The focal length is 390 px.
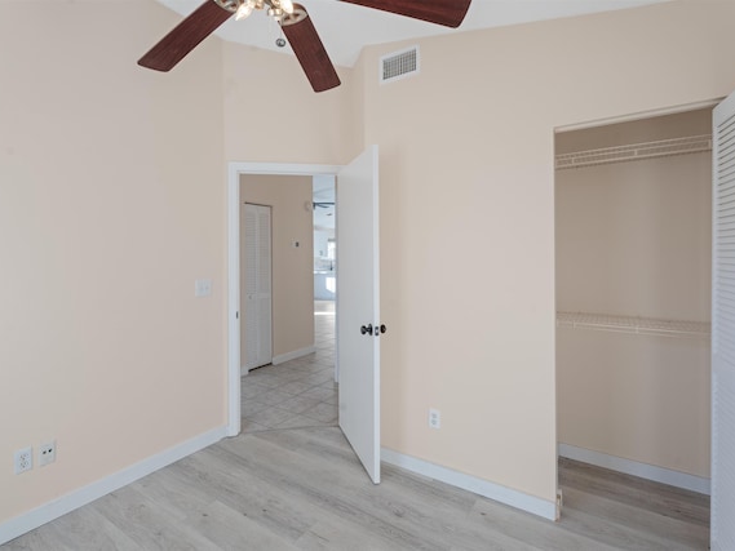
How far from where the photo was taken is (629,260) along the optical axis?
242 centimetres

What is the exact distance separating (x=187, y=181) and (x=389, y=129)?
141cm

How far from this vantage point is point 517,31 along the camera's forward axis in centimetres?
211

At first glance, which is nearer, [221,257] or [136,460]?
[136,460]

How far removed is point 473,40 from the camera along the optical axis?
2221 mm

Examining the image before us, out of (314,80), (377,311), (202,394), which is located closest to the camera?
(314,80)

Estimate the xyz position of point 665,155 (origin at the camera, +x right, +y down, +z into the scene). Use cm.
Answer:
(173, -70, 228)

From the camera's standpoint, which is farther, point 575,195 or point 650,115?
point 575,195

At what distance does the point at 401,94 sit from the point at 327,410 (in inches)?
103

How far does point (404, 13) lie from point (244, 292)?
3.67 m

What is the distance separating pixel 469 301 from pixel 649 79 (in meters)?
1.35

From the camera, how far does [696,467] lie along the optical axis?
7.45 feet

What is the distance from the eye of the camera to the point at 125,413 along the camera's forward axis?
2.31 m

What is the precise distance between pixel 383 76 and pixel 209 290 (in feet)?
6.24

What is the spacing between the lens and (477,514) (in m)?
2.06

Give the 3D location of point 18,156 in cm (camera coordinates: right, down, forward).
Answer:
(-169, -58, 185)

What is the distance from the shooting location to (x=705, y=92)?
172cm

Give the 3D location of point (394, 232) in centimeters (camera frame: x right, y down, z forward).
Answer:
(17, -28, 252)

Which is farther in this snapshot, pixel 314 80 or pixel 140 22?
pixel 140 22

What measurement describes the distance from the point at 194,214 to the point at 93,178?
0.64m

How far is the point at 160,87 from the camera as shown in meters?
2.44

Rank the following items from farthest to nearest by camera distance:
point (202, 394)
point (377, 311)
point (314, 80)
1. point (202, 394)
2. point (377, 311)
3. point (314, 80)

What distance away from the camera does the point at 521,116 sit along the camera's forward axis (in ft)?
6.86
